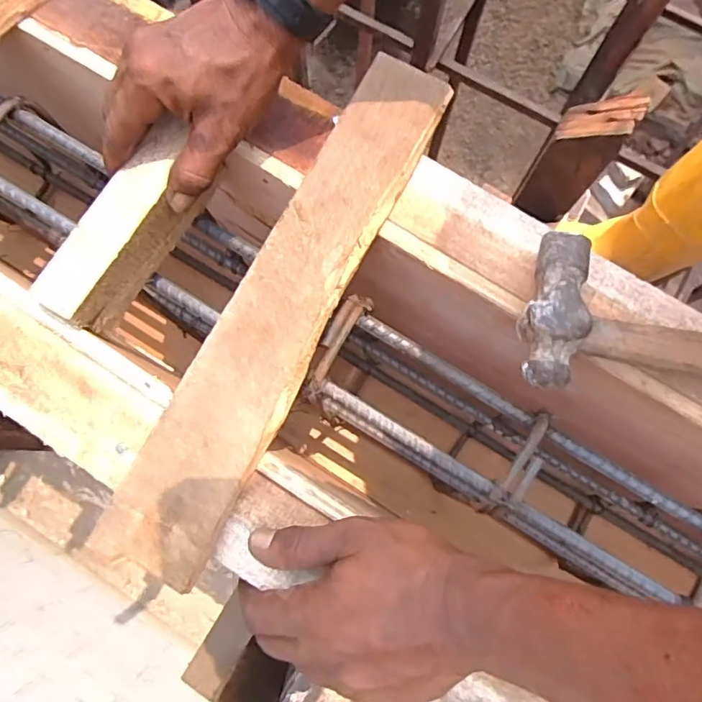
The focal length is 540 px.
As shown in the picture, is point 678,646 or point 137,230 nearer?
point 678,646

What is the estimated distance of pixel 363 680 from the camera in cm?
27.7

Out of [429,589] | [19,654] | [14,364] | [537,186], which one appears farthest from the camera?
[19,654]

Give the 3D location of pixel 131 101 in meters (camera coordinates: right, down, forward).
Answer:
(-0.126, -0.144, 0.310)

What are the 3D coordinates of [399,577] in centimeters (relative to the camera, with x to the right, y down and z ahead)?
(2.5, 11.6, 27.6)

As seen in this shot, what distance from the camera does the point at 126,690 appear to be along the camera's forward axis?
7.106 feet

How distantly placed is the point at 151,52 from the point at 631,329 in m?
0.319

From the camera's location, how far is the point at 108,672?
2.227 m

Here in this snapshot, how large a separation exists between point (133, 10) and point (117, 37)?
2.5 centimetres

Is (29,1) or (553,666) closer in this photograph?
(553,666)

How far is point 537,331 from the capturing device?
0.315m

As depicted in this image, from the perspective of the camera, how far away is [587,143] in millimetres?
535

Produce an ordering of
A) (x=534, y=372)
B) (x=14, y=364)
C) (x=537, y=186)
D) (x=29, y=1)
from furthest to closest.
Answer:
(x=537, y=186), (x=29, y=1), (x=14, y=364), (x=534, y=372)

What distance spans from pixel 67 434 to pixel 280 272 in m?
0.167

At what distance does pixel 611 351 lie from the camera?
1.043 ft

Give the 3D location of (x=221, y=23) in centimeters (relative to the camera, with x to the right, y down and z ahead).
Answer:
(-7.2, -18.1, 29.7)

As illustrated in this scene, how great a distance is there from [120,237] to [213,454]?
0.501 feet

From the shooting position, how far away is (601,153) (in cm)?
53.5

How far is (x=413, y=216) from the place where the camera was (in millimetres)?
357

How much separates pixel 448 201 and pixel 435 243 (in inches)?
1.26

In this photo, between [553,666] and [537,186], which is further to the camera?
[537,186]

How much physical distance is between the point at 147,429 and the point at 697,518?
37.7cm

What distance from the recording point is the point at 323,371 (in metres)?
0.384
